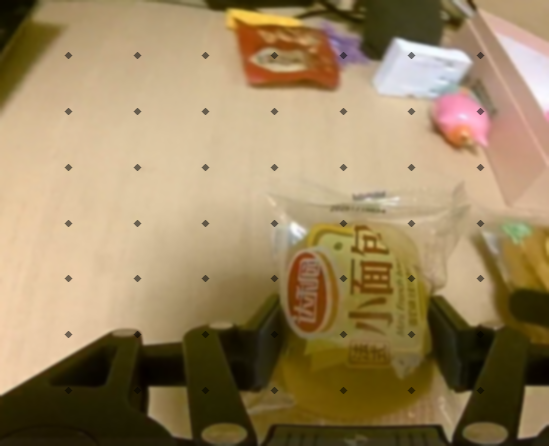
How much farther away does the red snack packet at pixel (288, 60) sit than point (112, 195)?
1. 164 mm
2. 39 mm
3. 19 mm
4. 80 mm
4.
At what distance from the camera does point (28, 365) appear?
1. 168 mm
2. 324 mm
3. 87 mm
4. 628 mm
1.
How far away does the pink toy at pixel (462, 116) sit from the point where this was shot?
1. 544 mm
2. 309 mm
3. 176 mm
2.
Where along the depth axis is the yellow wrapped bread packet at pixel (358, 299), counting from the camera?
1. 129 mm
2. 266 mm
1.
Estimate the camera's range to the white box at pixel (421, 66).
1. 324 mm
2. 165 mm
1.
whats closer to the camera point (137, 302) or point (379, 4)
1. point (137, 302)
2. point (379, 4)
1.
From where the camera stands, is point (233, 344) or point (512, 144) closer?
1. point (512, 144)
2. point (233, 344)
2.
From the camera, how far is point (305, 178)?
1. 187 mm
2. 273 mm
2.
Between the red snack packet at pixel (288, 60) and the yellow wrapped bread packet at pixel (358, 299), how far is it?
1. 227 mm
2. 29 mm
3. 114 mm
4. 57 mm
1.
